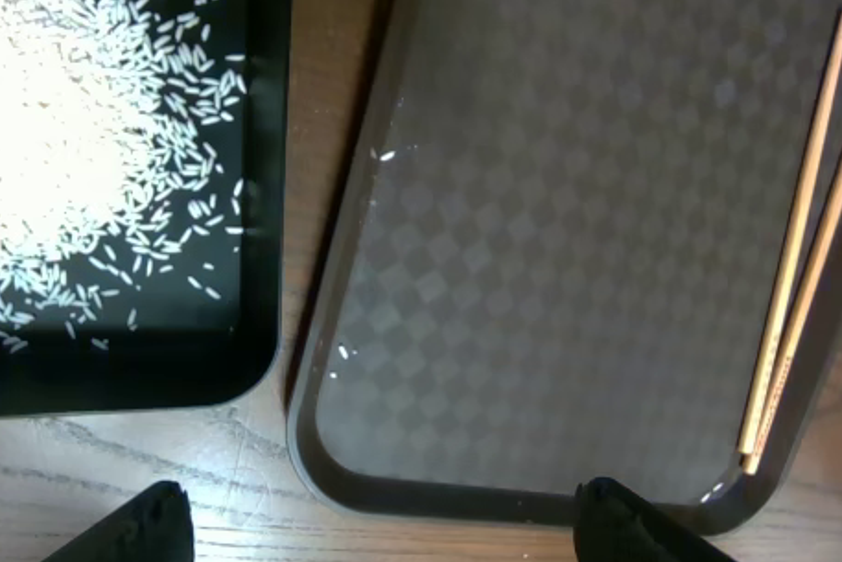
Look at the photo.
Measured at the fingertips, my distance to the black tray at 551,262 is 212 mm.
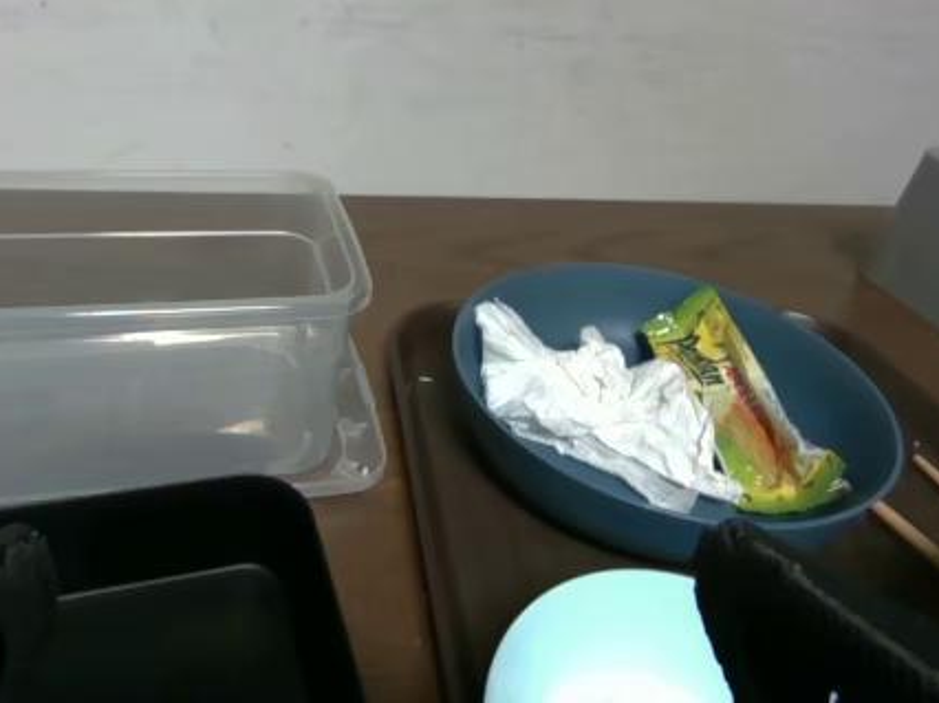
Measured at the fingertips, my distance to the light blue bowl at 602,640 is 186 mm.
